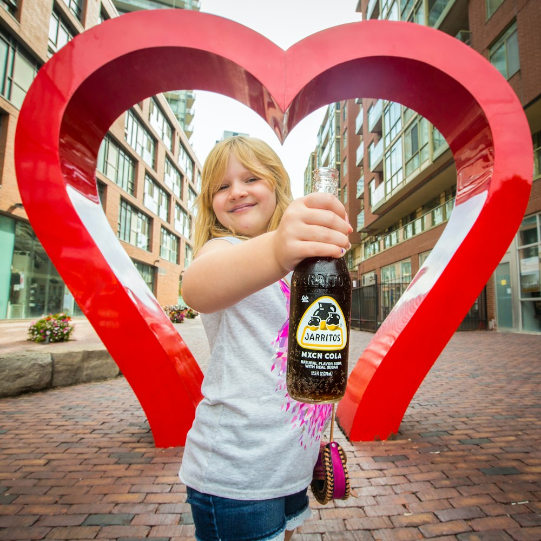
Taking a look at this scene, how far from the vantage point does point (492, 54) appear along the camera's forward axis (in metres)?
14.2

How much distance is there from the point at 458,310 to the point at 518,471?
139 centimetres

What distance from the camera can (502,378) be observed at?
647cm

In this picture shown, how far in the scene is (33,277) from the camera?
15742 mm

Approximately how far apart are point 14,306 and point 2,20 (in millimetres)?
10287

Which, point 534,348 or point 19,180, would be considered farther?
point 534,348

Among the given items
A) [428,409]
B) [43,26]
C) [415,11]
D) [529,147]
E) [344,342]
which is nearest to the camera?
[344,342]

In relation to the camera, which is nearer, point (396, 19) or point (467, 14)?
point (467, 14)

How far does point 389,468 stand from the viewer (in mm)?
3125

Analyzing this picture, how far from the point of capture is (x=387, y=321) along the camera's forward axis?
3.77 metres

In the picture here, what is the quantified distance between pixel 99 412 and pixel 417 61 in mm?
5220

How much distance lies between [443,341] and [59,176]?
3.59 metres

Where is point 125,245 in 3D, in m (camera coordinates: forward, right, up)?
(23.48, -9.24, 1.57)

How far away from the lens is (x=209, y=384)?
1.33 m

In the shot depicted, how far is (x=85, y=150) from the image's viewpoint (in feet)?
11.1

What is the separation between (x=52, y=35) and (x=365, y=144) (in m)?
21.8

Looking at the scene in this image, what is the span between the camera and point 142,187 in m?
26.2

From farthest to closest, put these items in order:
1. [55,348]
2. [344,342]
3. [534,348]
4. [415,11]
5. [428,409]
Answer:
[415,11] → [534,348] → [55,348] → [428,409] → [344,342]

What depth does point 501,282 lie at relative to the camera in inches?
571

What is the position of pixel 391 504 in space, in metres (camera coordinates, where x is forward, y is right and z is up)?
(2.60, 0.85, -1.65)

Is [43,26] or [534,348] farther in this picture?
[43,26]

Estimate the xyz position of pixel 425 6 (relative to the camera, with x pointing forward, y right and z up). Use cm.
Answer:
(1806, 758, 1290)

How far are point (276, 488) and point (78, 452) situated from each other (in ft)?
10.3
